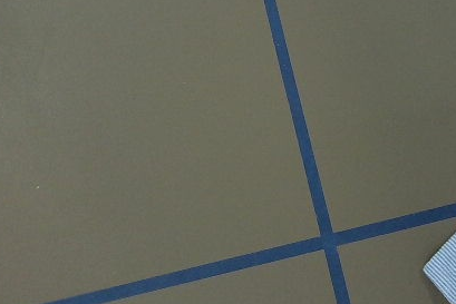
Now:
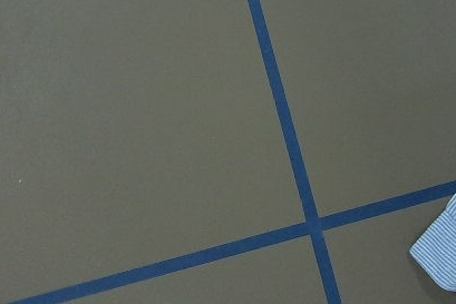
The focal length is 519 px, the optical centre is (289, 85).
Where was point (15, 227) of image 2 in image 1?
[31, 233]
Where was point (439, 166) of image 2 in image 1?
[455, 185]
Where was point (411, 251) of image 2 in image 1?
[425, 269]
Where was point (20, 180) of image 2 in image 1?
[37, 187]
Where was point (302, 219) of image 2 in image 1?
[317, 234]
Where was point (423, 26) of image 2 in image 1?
[441, 43]
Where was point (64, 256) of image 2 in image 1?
[79, 264]
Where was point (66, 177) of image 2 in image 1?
[83, 185]
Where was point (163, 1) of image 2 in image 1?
[182, 12]
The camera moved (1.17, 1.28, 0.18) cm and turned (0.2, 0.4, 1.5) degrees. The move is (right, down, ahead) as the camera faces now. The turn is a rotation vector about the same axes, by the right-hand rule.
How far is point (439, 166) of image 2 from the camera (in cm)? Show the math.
Same point in image 1: (455, 185)
Lens distortion: small
Without the rotation = (455, 185) rotated by (-0.2, -0.4, -1.5) degrees = (454, 182)
Parallax in y = 182 − 166 = 16 px
Pixels from centre = 182 − 85 = 97 px
Depth = (focal length × move down − pixels from centre × move ahead) ÷ parallax = (519 × 1.28 − 97 × 0.18) ÷ 16 = (664.32 − 17.46) ÷ 16 = 646.86 ÷ 16 = 40.4 cm
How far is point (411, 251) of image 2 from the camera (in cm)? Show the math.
Same point in image 1: (425, 269)
Lens distortion: small
Without the rotation = (425, 269) rotated by (-0.2, -0.4, -1.5) degrees = (426, 267)
Parallax in y = 267 − 251 = 16 px
Pixels from centre = 267 − 85 = 182 px
Depth = (focal length × move down − pixels from centre × move ahead) ÷ parallax = (519 × 1.28 − 182 × 0.18) ÷ 16 = (664.32 − 32.76) ÷ 16 = 631.56 ÷ 16 = 39.5 cm
